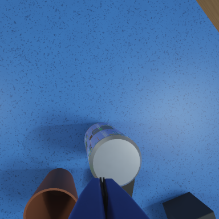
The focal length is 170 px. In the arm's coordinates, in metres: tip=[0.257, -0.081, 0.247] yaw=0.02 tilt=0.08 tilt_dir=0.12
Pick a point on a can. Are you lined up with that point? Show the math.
Can: pixel (111, 154)
Where the gripper would land: (83, 127)
Gap right in the picture ≈ 0.029 m
Gap up in the picture ≈ -0.012 m
Picture right, in the arm's axes = (cos(yaw), sin(yaw)) = (cos(0.02), sin(0.02)) = (1.000, 0.020)
Picture up, in the arm's axes = (-sin(yaw), cos(yaw)) = (-0.020, 1.000)
Move = gap right × picture right + gap up × picture up = 0.029 × (1.000, 0.020) + (-0.012) × (-0.020, 1.000) = (0.029, -0.011) m
Goal = tip + move = (0.257, -0.081) + (0.029, -0.011) = (0.286, -0.092) m
Distance to move = √(0.029² + (-0.011)²) = 0.031 m
Lined up (within 0.02 m)? 0.031 ≥ 0.02, so no
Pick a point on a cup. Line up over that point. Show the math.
Cup: pixel (53, 199)
Where the gripper would land: (83, 127)
Gap right in the picture ≈ -0.051 m
Gap up in the picture ≈ -0.133 m
Picture right, in the arm's axes = (cos(yaw), sin(yaw)) = (cos(0.02), sin(0.02)) = (1.000, 0.020)
Picture up, in the arm's axes = (-sin(yaw), cos(yaw)) = (-0.020, 1.000)
Move = gap right × picture right + gap up × picture up = -0.051 × (1.000, 0.020) + (-0.133) × (-0.020, 1.000) = (-0.048, -0.134) m
Goal = tip + move = (0.257, -0.081) + (-0.048, -0.134) = (0.209, -0.215) m
Distance to move = √((-0.048)² + (-0.134)²) = 0.142 m
Lined up before the move (within 0.02 m)? 0.142 ≥ 0.02, so no
